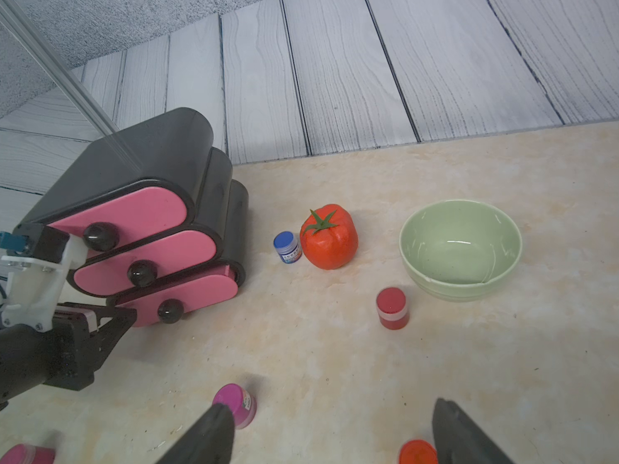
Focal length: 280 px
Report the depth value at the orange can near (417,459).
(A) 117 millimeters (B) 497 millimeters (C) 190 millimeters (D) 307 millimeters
(C)
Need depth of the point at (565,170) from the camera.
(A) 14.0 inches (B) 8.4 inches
(A)
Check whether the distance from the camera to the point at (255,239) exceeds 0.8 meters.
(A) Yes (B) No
(B)
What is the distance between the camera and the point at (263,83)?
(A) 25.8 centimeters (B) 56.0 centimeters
(B)
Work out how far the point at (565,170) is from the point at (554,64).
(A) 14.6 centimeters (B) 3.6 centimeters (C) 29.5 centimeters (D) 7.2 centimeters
(A)
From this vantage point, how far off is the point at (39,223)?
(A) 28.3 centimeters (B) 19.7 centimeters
(A)
